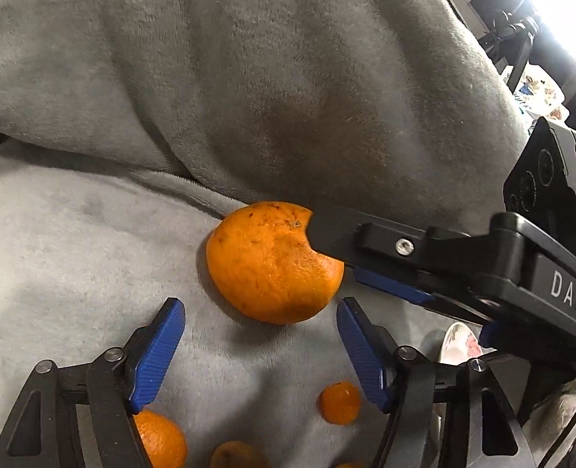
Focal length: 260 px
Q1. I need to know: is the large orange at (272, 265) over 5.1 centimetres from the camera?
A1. Yep

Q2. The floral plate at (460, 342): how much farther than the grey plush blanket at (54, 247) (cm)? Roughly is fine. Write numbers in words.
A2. Fourteen centimetres

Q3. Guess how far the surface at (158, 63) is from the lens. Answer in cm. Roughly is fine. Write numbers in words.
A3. Ten centimetres

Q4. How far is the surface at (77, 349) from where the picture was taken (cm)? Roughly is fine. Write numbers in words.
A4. Eight centimetres

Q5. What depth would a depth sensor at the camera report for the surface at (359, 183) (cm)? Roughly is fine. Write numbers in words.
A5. Sixteen centimetres

